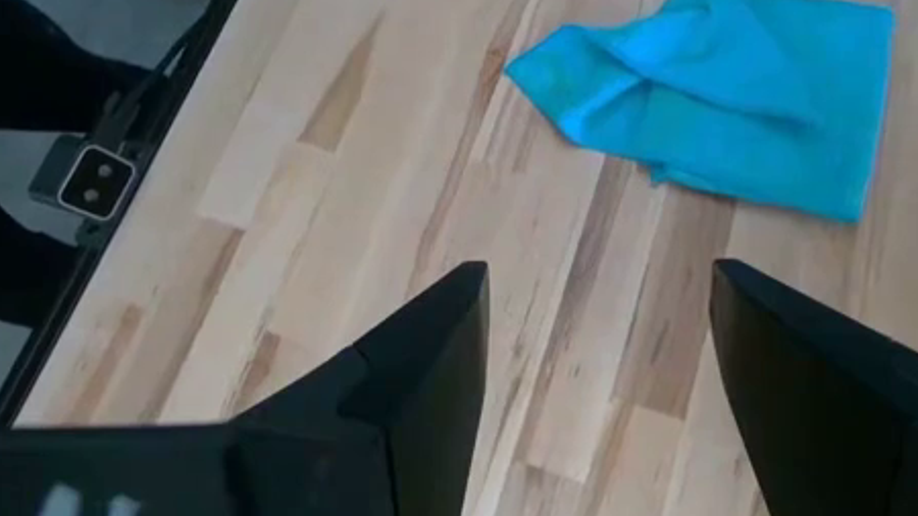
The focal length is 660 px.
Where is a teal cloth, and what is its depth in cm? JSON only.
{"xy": [717, 82], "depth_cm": 41.9}
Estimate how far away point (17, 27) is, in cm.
72.1
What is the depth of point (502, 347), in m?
0.40
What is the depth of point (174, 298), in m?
0.44
